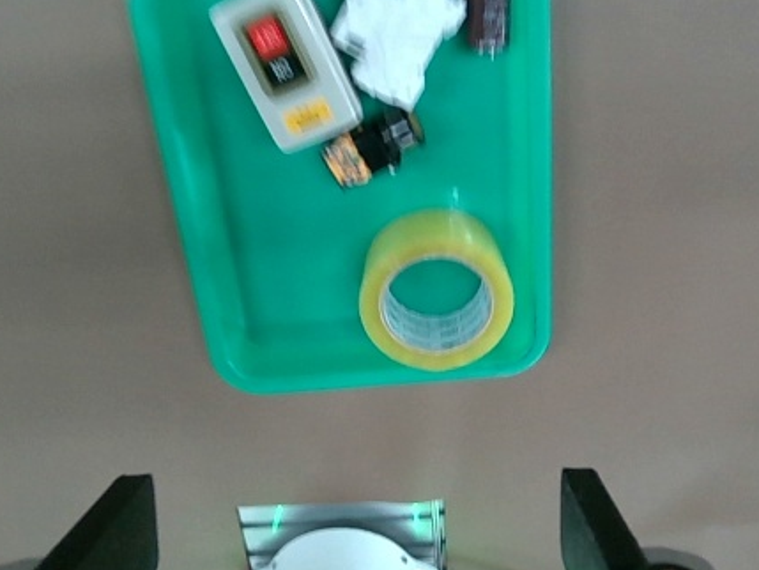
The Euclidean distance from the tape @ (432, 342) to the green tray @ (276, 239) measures 14.1 cm.
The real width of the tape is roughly 10.7 cm.
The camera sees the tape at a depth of 51.8 cm.
